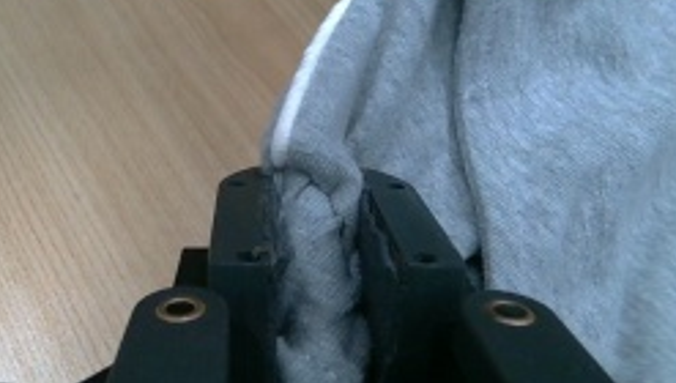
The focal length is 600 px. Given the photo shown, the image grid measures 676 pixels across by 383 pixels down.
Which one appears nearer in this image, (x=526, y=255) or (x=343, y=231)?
(x=343, y=231)

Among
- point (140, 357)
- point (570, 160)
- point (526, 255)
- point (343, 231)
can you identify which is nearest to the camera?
point (140, 357)

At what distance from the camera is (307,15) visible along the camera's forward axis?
21.1cm

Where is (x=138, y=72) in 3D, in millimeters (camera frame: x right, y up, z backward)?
(-65, 39, -186)

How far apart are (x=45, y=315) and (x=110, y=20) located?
10.5 centimetres

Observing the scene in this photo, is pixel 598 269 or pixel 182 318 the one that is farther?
pixel 598 269

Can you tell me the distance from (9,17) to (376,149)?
13.6 cm

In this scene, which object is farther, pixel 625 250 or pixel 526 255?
pixel 625 250

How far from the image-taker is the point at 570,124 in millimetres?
176

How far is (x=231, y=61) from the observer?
0.195 metres

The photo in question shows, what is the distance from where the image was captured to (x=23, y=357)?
137 mm

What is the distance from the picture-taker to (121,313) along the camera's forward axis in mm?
147

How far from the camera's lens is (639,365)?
0.154 meters

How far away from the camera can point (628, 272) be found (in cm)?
17.1

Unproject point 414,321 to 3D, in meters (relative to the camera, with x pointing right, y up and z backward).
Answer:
(0.010, -0.017, -0.081)

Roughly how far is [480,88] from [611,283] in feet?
0.203

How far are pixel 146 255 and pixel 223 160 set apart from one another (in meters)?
0.037

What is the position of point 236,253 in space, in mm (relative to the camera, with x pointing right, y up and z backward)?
(-14, -8, -80)

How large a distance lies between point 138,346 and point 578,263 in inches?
4.98

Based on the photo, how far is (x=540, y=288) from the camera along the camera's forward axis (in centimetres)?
14.7

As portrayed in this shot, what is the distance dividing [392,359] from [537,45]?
0.422 ft

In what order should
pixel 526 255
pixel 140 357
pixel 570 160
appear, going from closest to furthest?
pixel 140 357, pixel 526 255, pixel 570 160

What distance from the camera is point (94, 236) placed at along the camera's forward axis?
0.156 meters
